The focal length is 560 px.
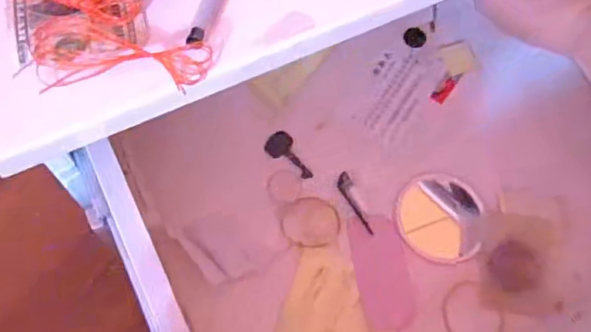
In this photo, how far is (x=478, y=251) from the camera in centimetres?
43.4

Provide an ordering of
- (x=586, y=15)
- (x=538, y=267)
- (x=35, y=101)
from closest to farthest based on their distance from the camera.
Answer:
(x=35, y=101) < (x=586, y=15) < (x=538, y=267)

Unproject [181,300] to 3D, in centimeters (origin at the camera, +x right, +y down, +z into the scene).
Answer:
(-7.7, 8.9, 37.0)

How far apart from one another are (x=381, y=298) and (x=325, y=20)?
21.0cm

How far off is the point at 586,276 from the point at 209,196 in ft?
0.890

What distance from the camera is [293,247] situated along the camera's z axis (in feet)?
1.343

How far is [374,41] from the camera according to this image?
470 mm

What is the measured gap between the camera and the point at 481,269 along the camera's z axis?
432 millimetres

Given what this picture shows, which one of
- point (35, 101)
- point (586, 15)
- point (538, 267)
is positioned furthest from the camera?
point (538, 267)

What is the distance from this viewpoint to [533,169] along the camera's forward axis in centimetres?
46.1

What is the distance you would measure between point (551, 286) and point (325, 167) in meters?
0.176

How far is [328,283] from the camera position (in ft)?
1.338

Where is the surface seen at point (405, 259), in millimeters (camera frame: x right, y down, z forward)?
(75, 66, 424)

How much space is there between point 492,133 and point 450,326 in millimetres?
152

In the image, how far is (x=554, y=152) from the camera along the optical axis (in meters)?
0.466

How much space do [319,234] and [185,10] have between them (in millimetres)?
204

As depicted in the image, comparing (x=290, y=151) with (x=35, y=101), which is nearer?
(x=35, y=101)

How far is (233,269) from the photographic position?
1.282 feet

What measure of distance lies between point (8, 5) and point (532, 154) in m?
0.387

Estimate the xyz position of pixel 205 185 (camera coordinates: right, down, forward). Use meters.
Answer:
(-0.067, 0.014, 0.408)

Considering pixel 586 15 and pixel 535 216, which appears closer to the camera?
pixel 586 15

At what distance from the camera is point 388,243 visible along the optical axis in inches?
16.72

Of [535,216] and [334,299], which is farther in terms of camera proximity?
[535,216]
